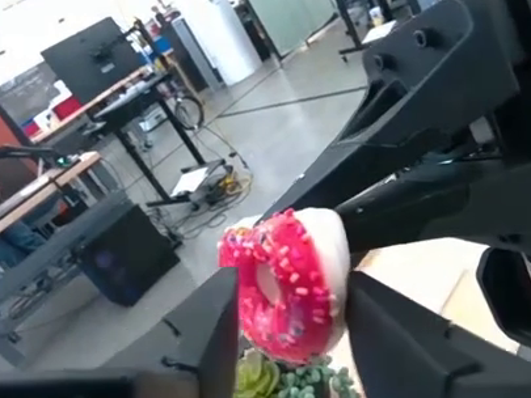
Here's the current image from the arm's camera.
offset from gripper axis to the pink donut: 0.4 centimeters left, 0.2 centimeters up
the pink donut depth: 10.6 centimeters
